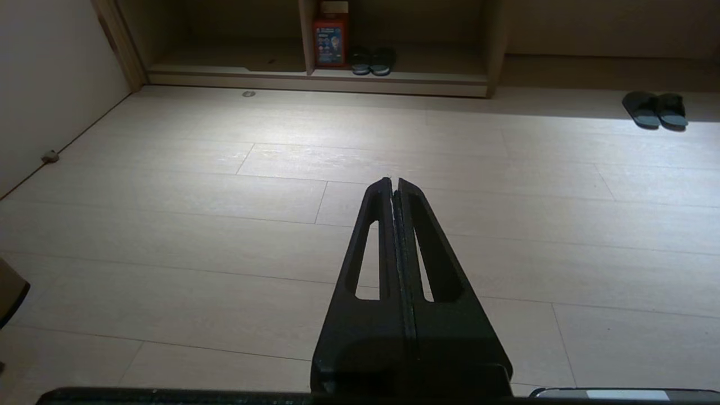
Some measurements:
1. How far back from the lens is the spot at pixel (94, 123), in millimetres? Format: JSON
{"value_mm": 1494}
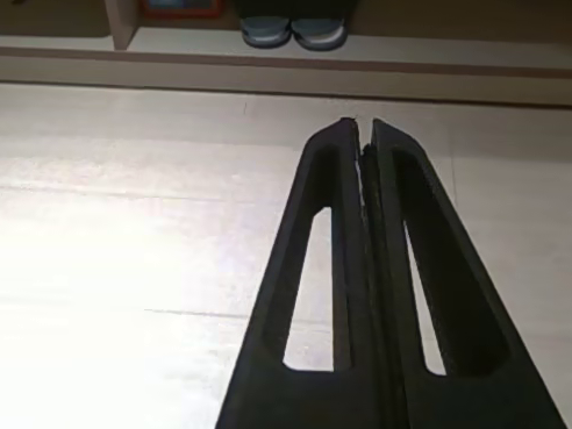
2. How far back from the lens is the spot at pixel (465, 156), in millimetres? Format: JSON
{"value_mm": 1120}
